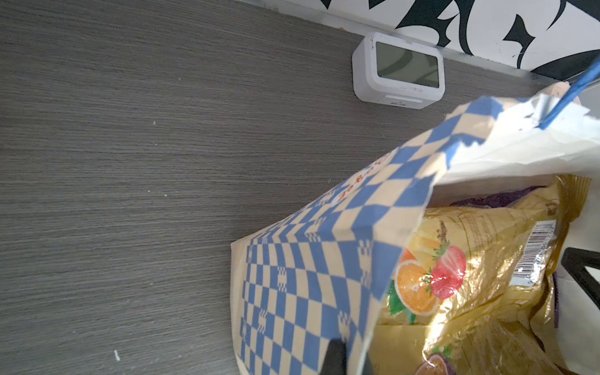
How far away does the surface at (53, 195) sit from the point where this was shot, in mm?
289 mm.

Less than 100 mm between the lens and the surface at (208, 255)?
No.

How much farther into the scene does the surface at (429, 277) lie than the surface at (355, 221), in mm?
83 mm.

Is the camera closer to the surface at (129, 183) than to the surface at (257, 24)?
Yes.

